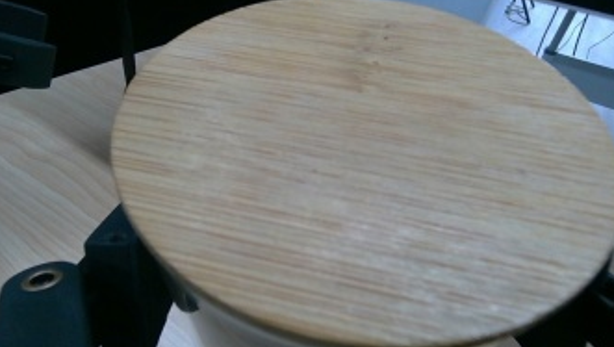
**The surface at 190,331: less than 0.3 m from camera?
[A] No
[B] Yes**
[B] Yes

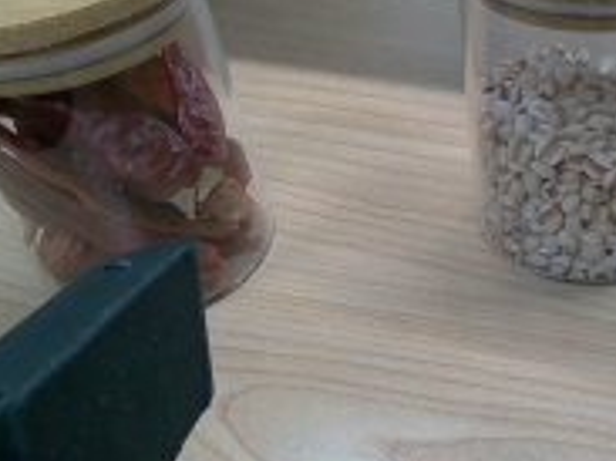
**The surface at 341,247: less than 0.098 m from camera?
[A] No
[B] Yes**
[A] No

